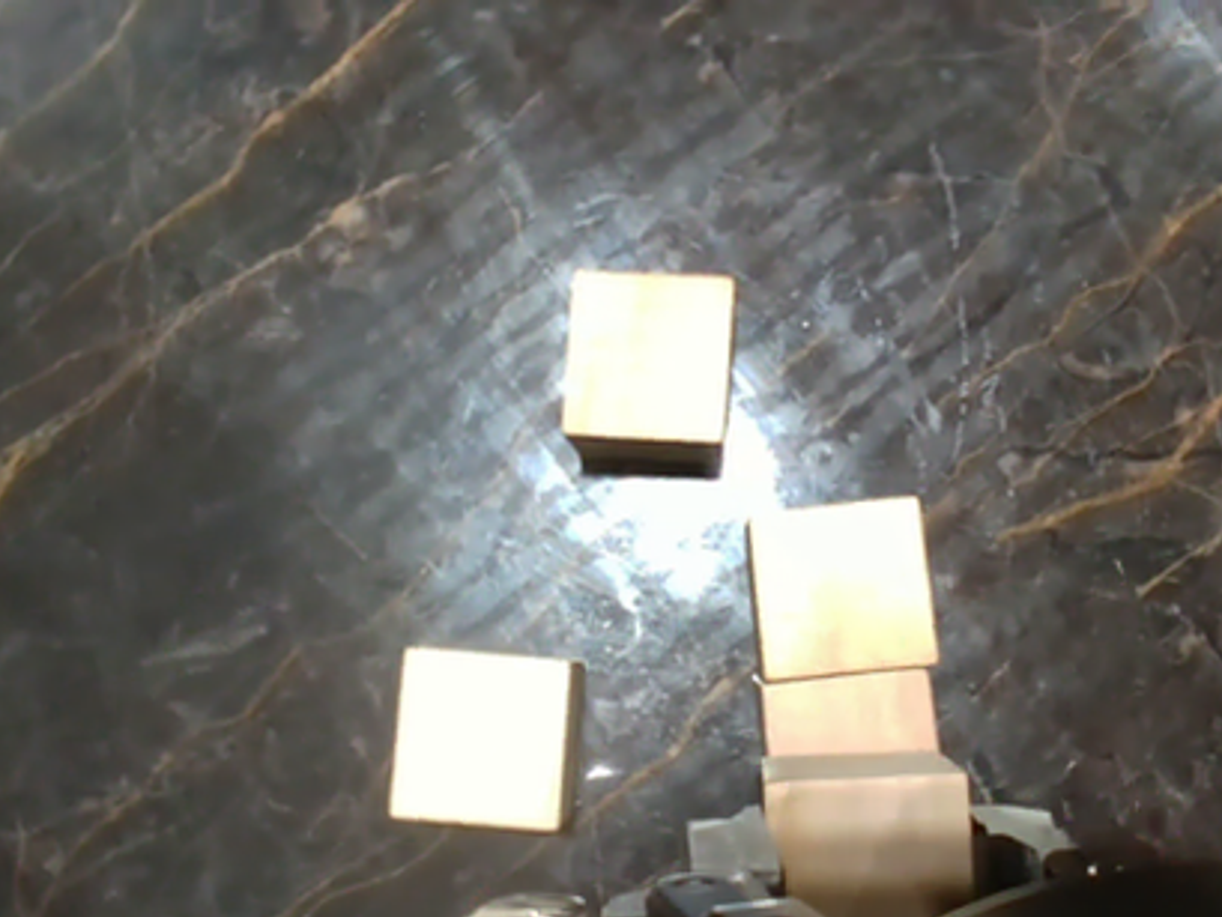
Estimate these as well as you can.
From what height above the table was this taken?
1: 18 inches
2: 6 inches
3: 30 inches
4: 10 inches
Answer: 4: 10 inches
